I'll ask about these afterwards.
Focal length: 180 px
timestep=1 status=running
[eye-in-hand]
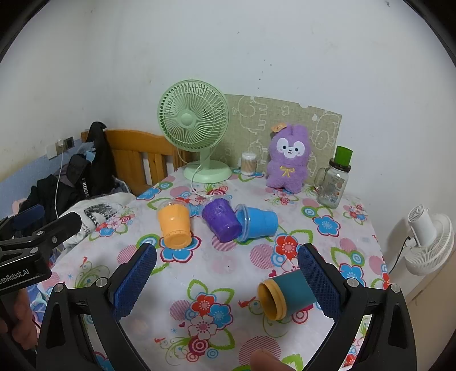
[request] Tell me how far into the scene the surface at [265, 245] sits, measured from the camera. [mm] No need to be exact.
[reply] about 352 mm
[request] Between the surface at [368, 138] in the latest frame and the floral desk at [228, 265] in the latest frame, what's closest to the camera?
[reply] the floral desk at [228, 265] in the latest frame
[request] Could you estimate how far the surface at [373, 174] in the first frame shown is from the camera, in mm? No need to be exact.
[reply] about 493 mm
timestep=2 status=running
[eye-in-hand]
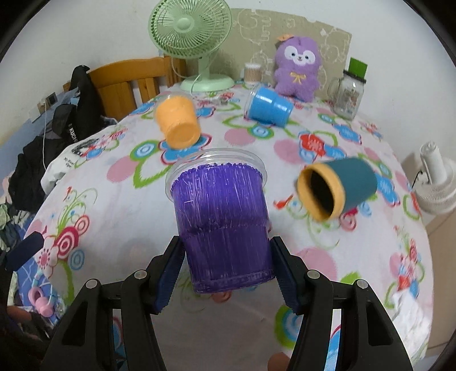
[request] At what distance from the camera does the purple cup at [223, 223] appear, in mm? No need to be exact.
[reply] about 91 mm
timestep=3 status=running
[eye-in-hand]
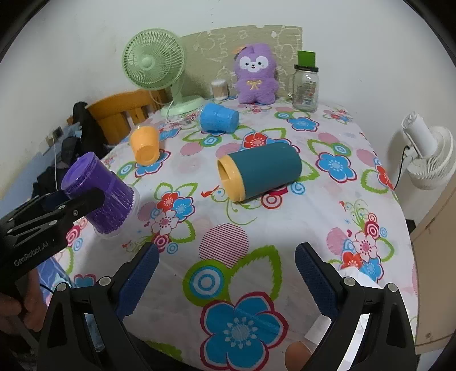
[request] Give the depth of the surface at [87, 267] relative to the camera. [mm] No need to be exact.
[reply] about 191 mm
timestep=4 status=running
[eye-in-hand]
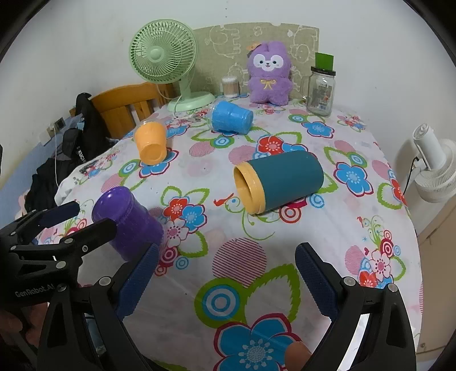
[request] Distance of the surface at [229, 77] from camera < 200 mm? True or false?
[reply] false
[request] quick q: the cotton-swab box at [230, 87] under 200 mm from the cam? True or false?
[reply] false
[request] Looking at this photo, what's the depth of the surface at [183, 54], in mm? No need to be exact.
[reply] about 350 mm
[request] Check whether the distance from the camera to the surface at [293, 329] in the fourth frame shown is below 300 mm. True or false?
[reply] true
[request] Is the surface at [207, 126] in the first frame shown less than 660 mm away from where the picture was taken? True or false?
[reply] true
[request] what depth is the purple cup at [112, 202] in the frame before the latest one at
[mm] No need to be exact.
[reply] about 150 mm
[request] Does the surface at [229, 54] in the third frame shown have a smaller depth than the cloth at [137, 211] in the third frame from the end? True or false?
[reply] false
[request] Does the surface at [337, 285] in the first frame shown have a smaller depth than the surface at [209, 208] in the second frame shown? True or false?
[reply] true
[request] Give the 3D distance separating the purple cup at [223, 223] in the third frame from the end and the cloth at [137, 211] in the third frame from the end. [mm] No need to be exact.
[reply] about 144 mm
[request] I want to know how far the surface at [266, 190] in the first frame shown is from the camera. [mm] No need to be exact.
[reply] about 553 mm
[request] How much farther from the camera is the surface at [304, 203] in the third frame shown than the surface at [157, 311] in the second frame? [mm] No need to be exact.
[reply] 163 mm
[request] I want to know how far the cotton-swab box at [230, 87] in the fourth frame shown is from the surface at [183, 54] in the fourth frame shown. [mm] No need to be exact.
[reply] about 216 mm
